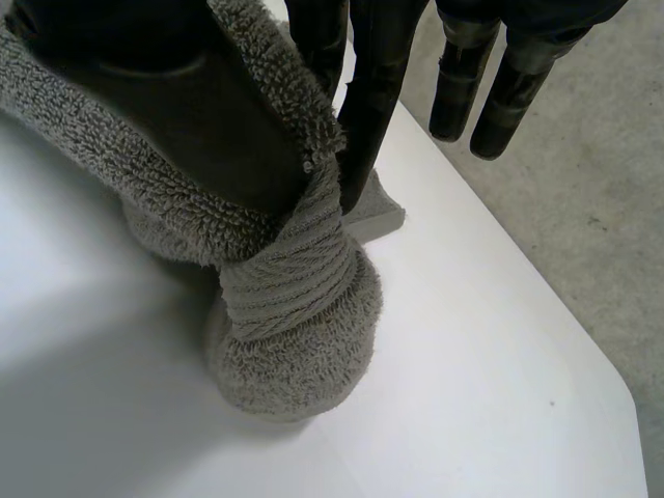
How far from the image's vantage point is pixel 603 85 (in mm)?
546

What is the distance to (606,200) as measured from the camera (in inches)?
22.55

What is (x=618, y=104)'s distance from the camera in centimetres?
54.1

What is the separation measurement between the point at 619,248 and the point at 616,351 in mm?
159

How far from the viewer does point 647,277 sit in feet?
1.857

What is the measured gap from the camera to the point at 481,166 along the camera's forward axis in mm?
653

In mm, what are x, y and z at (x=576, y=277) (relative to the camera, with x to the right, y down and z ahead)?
(376, 49, 616)

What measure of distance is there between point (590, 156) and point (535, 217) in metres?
0.112

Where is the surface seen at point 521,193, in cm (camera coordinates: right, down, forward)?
(29.9, -8.1, 63.1)

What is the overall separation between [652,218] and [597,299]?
0.136 m

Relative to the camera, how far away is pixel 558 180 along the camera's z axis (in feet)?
1.968

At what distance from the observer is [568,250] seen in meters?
0.614

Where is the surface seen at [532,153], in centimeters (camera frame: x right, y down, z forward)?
(30.7, -13.9, 60.9)

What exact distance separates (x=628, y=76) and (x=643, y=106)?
44mm

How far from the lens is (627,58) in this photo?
52.6cm

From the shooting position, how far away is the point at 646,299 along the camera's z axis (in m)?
0.573

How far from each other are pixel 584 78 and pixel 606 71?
25 mm

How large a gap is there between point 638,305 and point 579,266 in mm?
92
